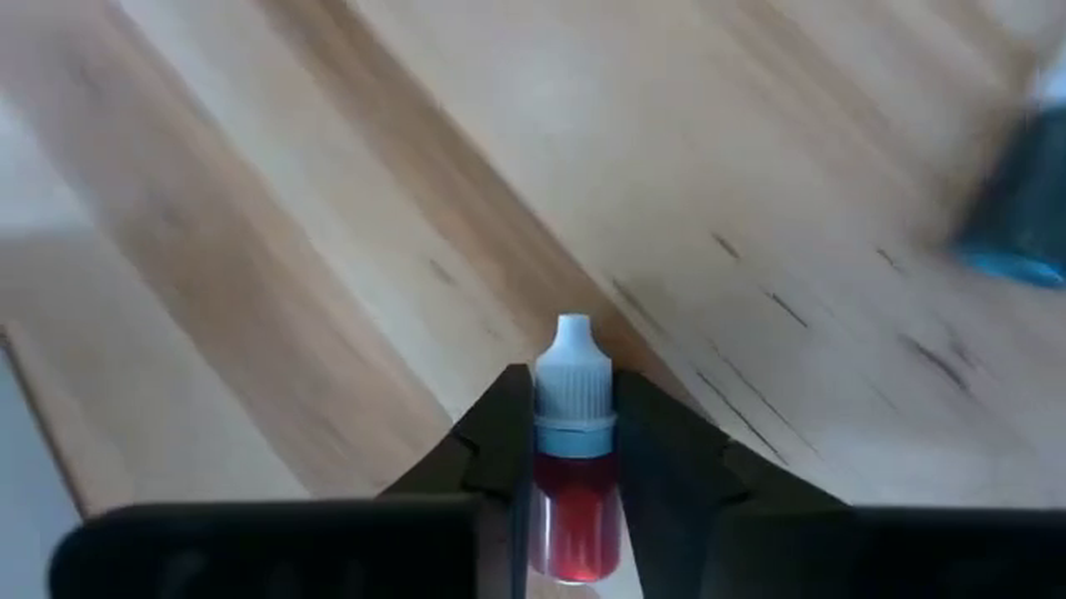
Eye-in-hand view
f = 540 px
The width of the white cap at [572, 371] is 0.5 inches.
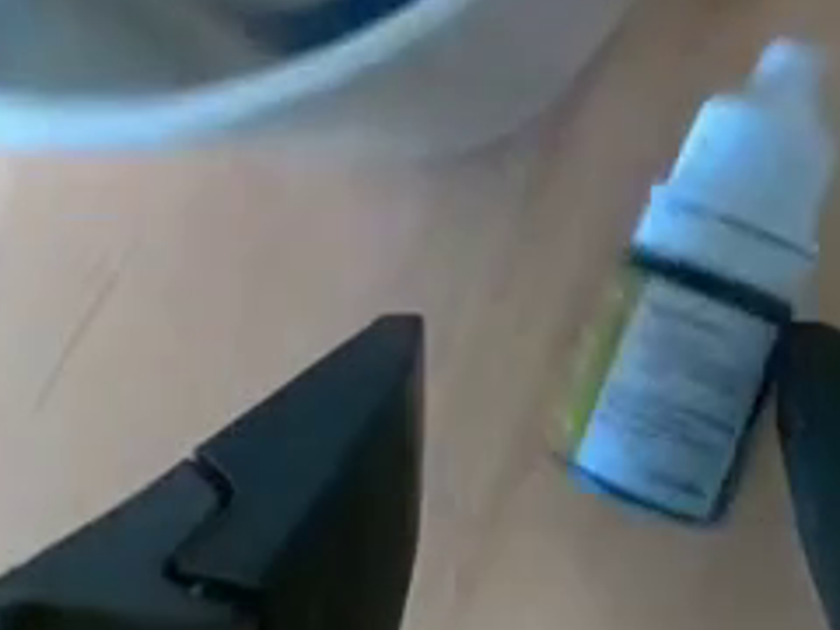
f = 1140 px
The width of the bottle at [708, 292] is 0.7 inches.
